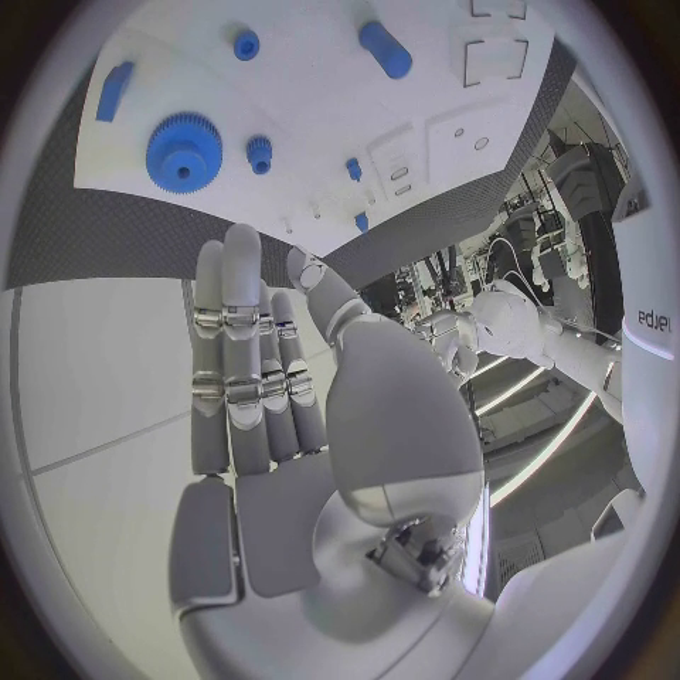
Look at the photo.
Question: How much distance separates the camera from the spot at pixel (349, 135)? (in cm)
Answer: 14.4 centimetres.

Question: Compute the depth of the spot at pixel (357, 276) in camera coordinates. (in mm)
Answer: 624 millimetres.

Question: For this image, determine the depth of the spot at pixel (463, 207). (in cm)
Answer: 33.3 centimetres.

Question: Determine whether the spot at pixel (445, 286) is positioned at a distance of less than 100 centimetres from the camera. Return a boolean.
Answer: True

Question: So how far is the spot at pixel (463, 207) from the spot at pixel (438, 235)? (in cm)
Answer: 12.6 centimetres.

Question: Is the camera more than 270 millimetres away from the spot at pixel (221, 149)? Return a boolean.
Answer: False

